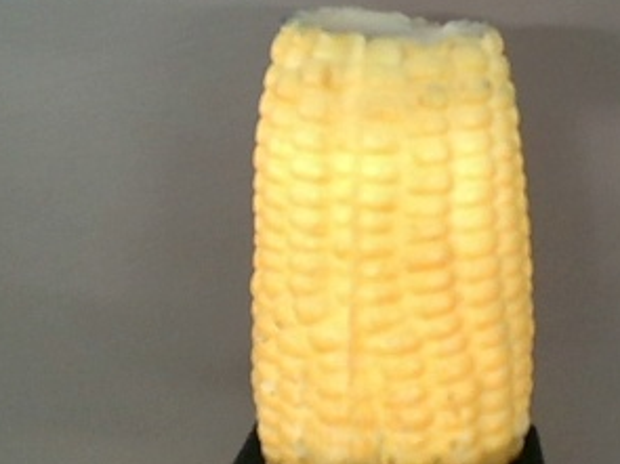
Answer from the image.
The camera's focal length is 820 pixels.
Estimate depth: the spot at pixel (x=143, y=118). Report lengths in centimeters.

17.8 centimeters

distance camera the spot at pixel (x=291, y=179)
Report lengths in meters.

0.115 meters

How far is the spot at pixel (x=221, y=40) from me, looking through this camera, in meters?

0.167 meters

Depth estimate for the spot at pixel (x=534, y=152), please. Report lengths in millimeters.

160 millimeters

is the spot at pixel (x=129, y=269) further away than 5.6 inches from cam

Yes

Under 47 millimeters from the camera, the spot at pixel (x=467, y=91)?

No

